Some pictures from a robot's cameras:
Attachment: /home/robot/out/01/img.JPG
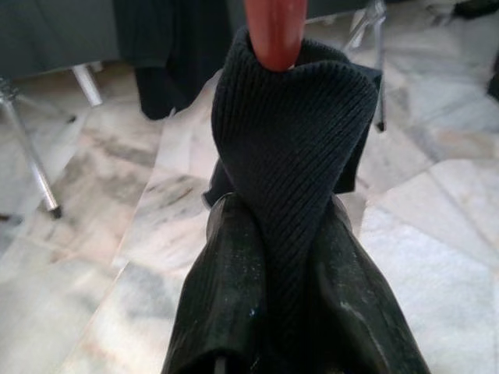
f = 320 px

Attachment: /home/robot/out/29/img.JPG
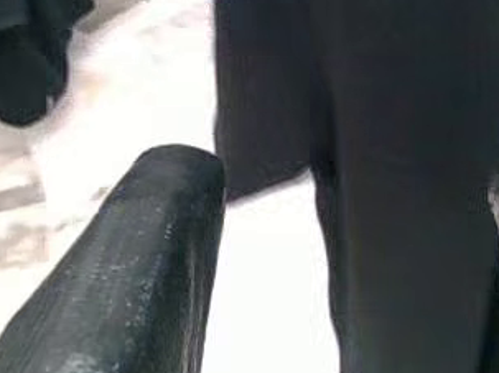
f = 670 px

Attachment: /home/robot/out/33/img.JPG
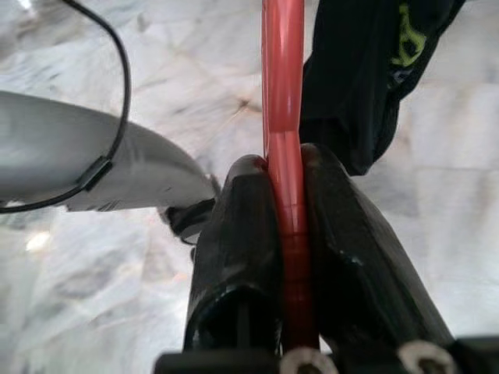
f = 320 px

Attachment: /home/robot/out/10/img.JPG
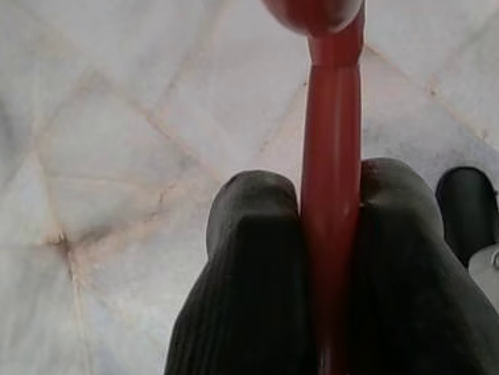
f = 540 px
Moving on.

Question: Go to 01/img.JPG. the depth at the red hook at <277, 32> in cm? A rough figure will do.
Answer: 6 cm.

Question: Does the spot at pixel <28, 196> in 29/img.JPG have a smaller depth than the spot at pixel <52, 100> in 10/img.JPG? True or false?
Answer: False.

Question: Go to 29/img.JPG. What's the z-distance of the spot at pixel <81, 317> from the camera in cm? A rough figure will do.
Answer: 6 cm.

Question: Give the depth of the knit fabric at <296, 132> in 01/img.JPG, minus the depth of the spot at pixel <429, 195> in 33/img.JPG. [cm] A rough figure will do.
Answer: -75 cm.

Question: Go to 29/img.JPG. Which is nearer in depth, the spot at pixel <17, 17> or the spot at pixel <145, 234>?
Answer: The spot at pixel <145, 234>.

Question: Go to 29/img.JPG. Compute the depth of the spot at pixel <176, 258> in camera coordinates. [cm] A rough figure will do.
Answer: 7 cm.

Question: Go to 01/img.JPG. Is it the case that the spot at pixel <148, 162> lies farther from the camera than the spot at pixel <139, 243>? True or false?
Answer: True.

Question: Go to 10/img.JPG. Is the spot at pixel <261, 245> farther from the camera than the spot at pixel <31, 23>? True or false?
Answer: False.

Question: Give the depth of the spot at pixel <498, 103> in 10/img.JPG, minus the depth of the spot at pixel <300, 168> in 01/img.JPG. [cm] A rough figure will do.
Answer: 53 cm.

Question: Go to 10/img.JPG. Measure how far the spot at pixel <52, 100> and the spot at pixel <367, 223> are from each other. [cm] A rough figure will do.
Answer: 73 cm.

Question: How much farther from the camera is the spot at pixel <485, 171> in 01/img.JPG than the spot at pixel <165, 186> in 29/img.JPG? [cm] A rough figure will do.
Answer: 87 cm.

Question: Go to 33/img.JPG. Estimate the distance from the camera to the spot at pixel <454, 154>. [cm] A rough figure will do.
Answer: 84 cm.

